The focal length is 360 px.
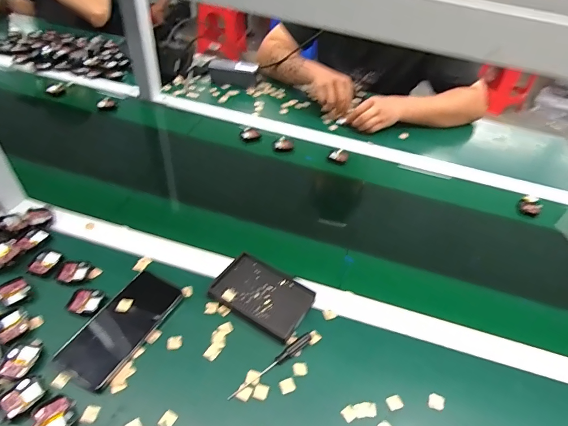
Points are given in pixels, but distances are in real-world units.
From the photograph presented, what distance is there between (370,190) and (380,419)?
34.36 inches

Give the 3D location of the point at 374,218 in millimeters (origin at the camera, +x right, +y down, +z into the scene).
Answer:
(313, 20, 1244)

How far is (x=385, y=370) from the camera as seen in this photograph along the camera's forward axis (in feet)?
1.57

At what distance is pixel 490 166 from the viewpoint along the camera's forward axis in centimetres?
99.6

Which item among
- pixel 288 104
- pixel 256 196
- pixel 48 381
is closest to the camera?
pixel 48 381

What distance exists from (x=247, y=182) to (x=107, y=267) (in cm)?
56.3

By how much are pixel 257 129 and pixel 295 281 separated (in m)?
0.43

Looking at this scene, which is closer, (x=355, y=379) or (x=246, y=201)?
(x=355, y=379)

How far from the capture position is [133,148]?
3.408 ft

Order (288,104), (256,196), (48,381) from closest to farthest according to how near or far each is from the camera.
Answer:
(48,381), (288,104), (256,196)

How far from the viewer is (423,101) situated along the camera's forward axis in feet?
3.14

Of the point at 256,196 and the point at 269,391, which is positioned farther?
the point at 256,196

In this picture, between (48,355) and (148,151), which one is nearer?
(48,355)

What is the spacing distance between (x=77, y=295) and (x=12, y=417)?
6.16 inches

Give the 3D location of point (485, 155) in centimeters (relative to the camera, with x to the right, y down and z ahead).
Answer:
(55.6, -15.8, 99.4)

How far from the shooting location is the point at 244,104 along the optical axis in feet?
3.25

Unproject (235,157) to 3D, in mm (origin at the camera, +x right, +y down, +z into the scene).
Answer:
(-132, -154, 1033)

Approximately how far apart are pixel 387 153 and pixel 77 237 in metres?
0.66

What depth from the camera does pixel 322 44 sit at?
1.13 meters

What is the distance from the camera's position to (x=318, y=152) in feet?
2.77

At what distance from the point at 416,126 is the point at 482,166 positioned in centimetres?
22.1

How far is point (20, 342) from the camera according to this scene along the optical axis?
46.5 cm

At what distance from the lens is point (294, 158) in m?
0.85
